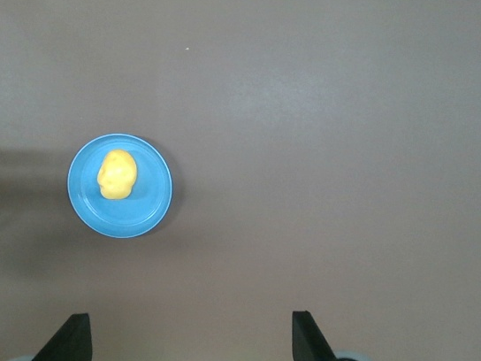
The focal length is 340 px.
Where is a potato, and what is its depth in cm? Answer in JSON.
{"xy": [117, 175], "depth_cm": 61.0}
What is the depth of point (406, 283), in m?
0.68
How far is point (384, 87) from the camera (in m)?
0.62
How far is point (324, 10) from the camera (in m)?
0.60
